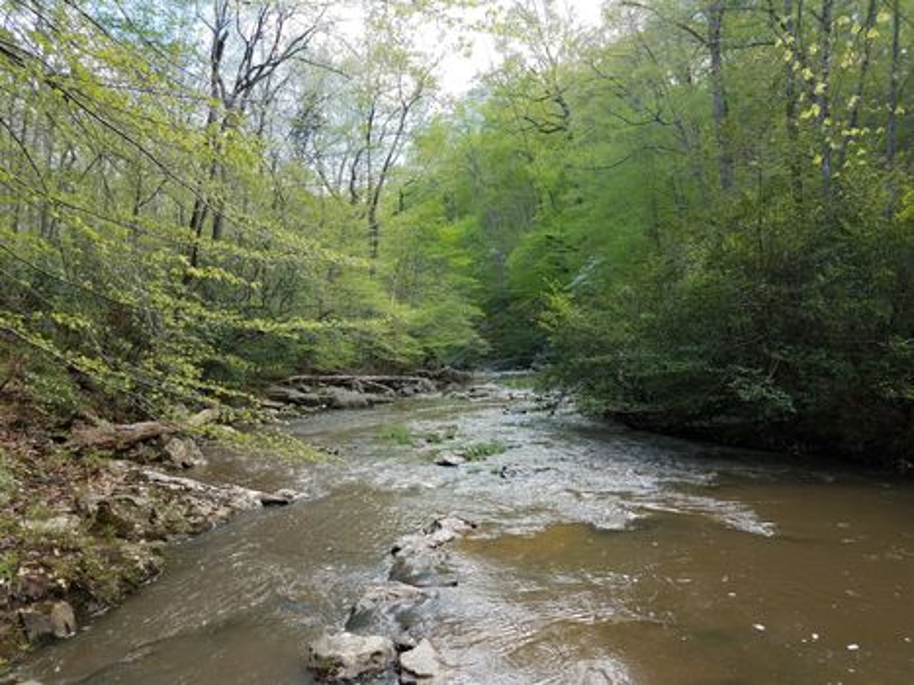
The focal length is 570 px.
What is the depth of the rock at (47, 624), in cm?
392.6
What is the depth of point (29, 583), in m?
4.102
